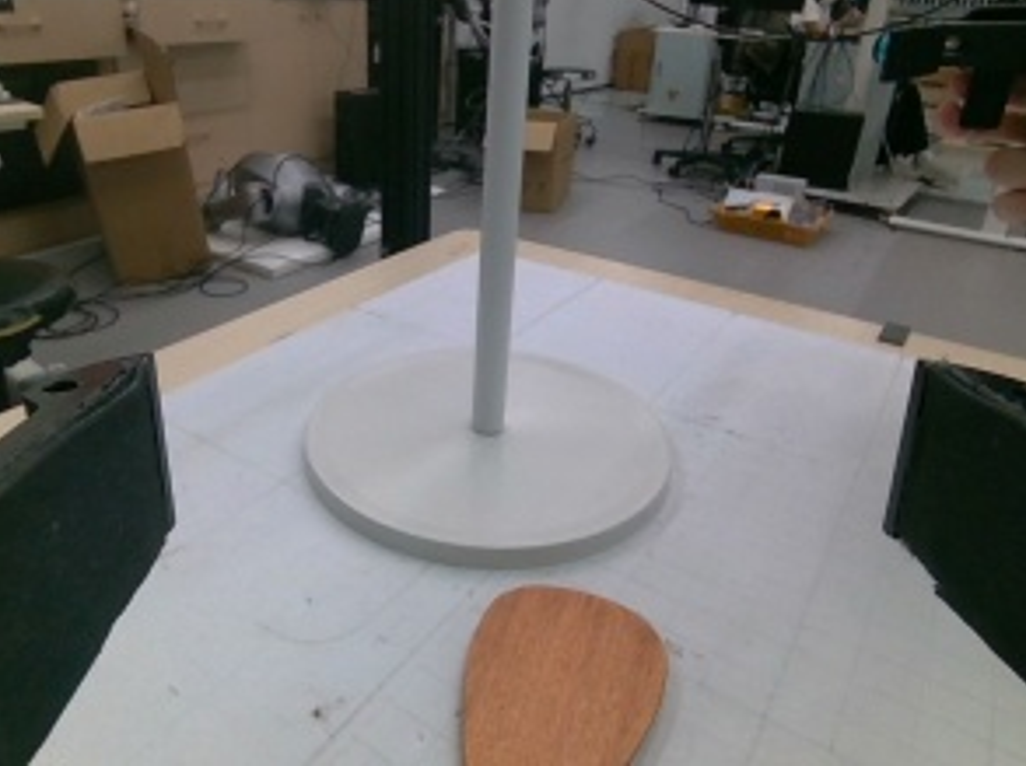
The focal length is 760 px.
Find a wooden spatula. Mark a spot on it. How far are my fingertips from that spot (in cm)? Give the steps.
Where the fingertips would meet: pixel (516, 396), depth ≈ 11.4 cm
Wooden spatula: pixel (569, 659), depth ≈ 29.9 cm
Ahead = object depth - fingertip depth = 29.9 - 11.4 = 18.5 cm
Right of the fingertips ≈ 3.7 cm
Down from the fingertips ≈ 11.6 cm
Straight-line distance = sqrt(ahead^2 + right^2 + down^2) = sqrt(18.5^2 + 3.7^2 + 11.6^2) = 22.1 cm
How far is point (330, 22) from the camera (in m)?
3.317
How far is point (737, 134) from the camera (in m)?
4.390
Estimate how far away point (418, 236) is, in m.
1.623
